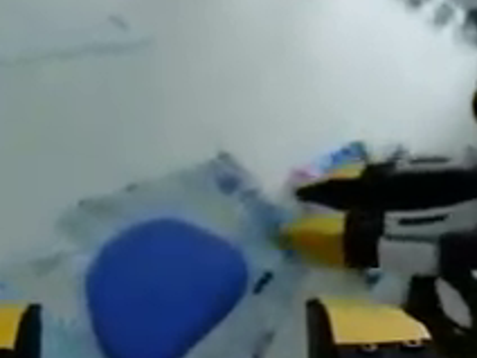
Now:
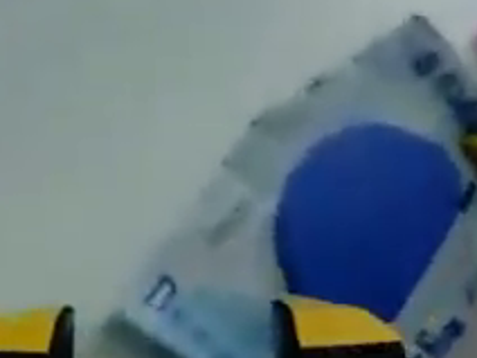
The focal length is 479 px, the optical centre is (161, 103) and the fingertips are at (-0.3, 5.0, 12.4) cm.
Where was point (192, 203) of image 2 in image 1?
[24, 247]
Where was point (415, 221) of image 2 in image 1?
[204, 292]
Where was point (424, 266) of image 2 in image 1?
[210, 325]
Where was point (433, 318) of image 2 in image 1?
out of view
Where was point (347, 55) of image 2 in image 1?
[162, 172]
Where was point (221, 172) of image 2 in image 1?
[51, 229]
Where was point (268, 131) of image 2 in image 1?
[91, 211]
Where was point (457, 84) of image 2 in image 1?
[257, 201]
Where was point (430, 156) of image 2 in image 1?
[224, 251]
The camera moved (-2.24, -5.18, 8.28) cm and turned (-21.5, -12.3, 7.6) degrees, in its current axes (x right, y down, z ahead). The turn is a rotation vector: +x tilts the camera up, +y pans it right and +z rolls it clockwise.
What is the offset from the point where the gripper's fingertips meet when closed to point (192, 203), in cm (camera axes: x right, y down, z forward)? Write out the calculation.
Same point in image 1: (24, 247)
Lens distortion: too large to triangulate
Depth ≈ 18.8 cm
Right of the camera = (x - centre x) × depth / focal length = (192 - 161) × 18.8 / 479 = 1.2 cm
Down from the camera = (y - centre y) × depth / focal length = (203 - 103) × 18.8 / 479 = 3.9 cm
From the fingertips = (right, down, depth) - fingertips = (1.2, 3.9, 18.8) - (-0.3, 5.0, 12.4) = (1.5, -1.1, 6.4) cm
Between the fingers? no
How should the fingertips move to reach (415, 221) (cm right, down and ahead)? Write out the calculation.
Same point in image 1: (204, 292)
Lens distortion: significant, but it mostly cancels in the depth
Corrected for the turn = (204, 292) rotated by (21.5, 12.3, -7.6) degrees = (318, 93)
Disparity in y = 93 - 221 = -128 px
Pixels from centre = 93 - 103 = -10 px
Depth = (focal length × move down - pixels from centre × move ahead) / disparity = (479 × (-5.18) - (-10) × 8.28) / (-128) = (-2481.22 - (-82.8)) / (-128) = -2398.42 / (-128) = 18.7 cm
Right of the camera ≈ 11.2 cm
Down from the camera ≈ 5.3 cm
From the fingertips = (right, down, depth) - fingertips = (11.2, 5.3, 18.7) - (-0.3, 5.0, 12.4) = (11.5, 0.3, 6.3) cm
Between the fingers? no
